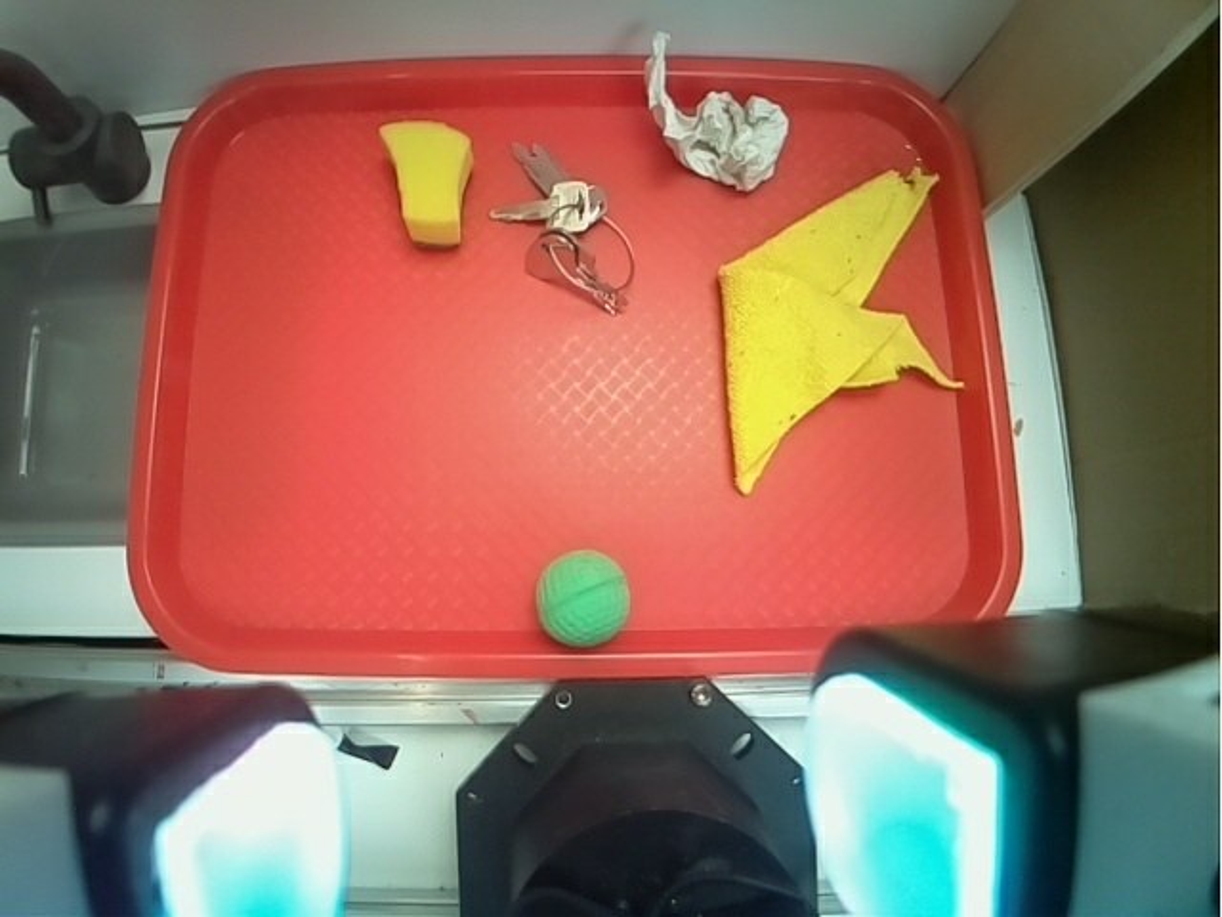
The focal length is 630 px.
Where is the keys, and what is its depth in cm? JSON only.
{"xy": [569, 234], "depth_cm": 31.4}
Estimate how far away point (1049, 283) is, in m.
0.325
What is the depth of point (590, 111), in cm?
32.8
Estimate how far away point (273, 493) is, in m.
0.301
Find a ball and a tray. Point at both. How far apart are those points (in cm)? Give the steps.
Ball: pixel (583, 598), depth ≈ 26.9 cm
Tray: pixel (346, 480), depth ≈ 30.2 cm
Gap across the image ≈ 12.4 cm
Depth gap = 30.2 - 26.9 = 3.3 cm
Straight-line distance = √(gap across the image² + depth gap²) = √(12.4² + 3.3²) = 12.8 cm
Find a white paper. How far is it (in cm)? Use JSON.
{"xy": [720, 130], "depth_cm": 31.2}
